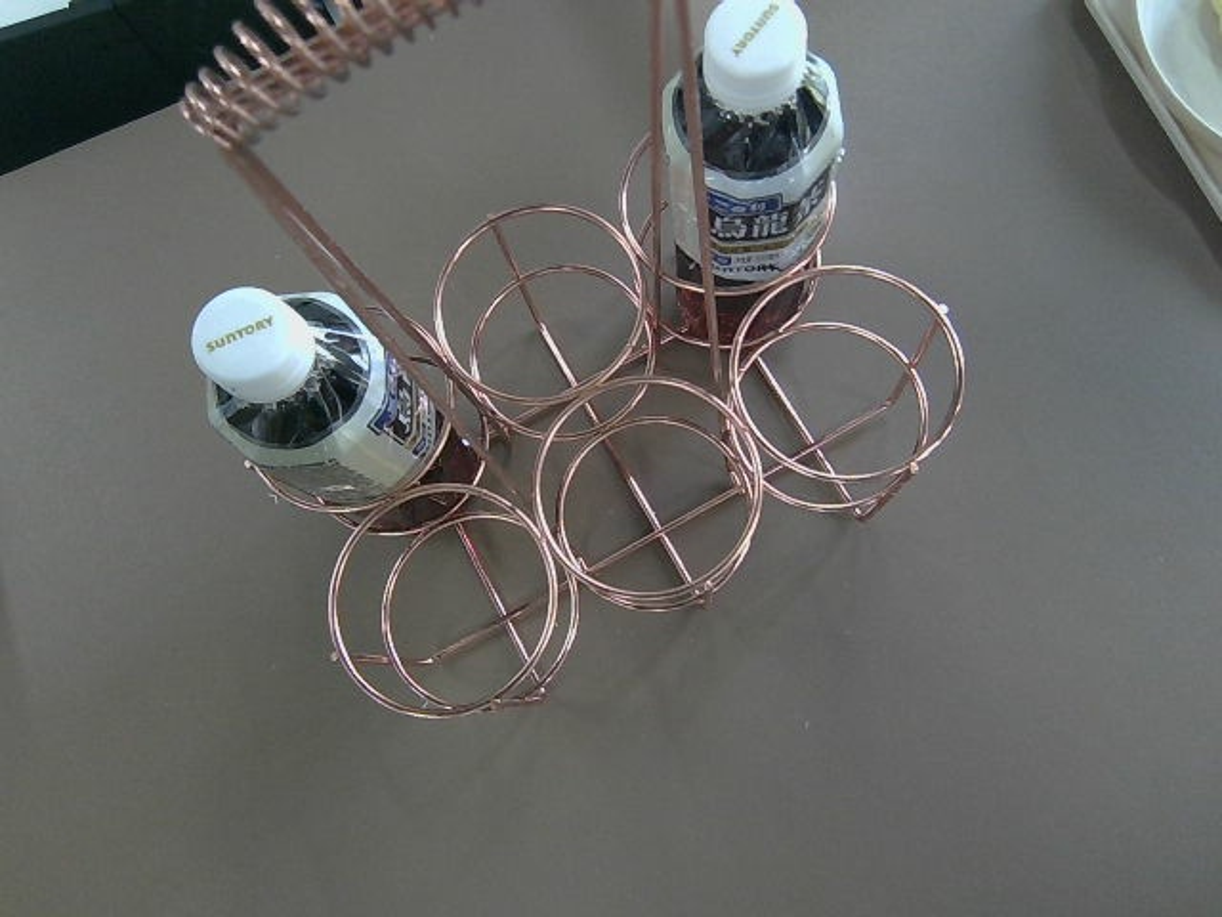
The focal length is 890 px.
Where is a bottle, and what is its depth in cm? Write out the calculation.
Location: (308, 396)
Opposite edges: (256, 463), (384, 352)
Size in pixels = sqrt((384 - 256)**2 + (463 - 352)**2) = 169 px
Real size ~ 5.4 cm
Distance = focal length * real size / size in pixels = 890 * 5.4 / 169 = 28.4 cm
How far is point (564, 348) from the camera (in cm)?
47.4
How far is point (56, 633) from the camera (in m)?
0.463
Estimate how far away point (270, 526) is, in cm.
46.6
